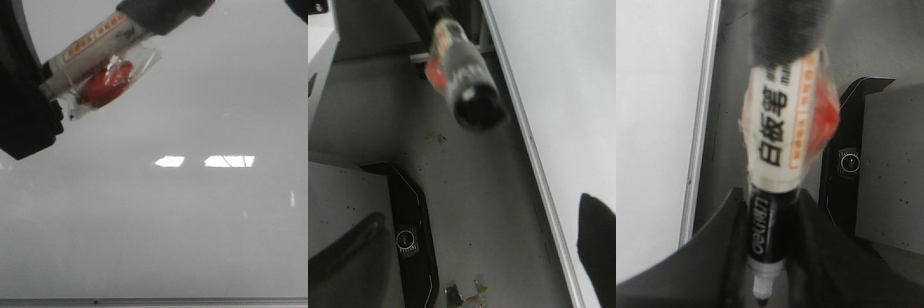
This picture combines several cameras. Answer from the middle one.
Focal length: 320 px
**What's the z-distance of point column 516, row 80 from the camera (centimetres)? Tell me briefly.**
Somewhere near 49.2 centimeters.

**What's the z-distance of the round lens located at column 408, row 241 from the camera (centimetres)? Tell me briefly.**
Somewhere near 89.5 centimeters.

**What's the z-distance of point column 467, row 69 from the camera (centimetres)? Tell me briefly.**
Somewhere near 11.5 centimeters.

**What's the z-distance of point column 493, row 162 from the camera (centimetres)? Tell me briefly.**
Somewhere near 119.3 centimeters.

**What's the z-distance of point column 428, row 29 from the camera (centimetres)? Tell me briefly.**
Somewhere near 17.1 centimeters.

